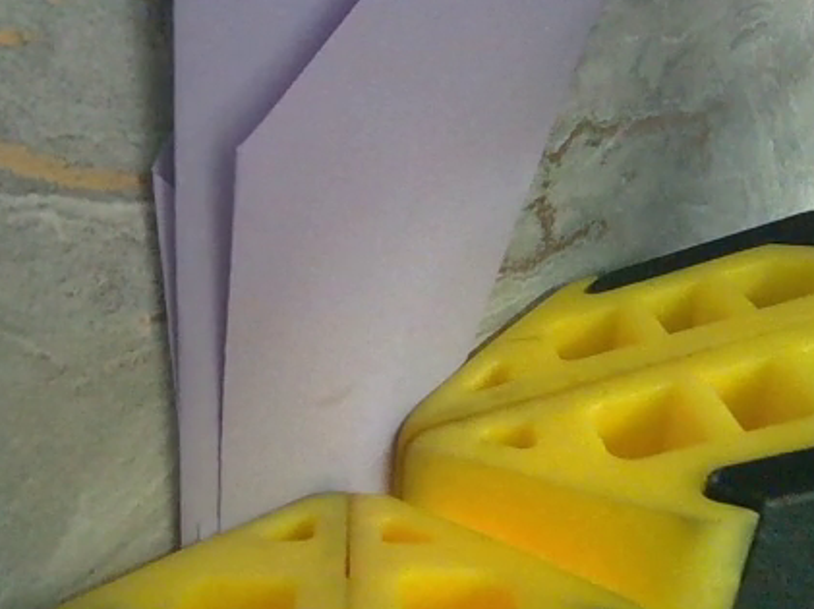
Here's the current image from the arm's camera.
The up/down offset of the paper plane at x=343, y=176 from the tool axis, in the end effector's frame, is 0.044 metres up.
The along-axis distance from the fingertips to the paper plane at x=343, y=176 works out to 0.008 metres.
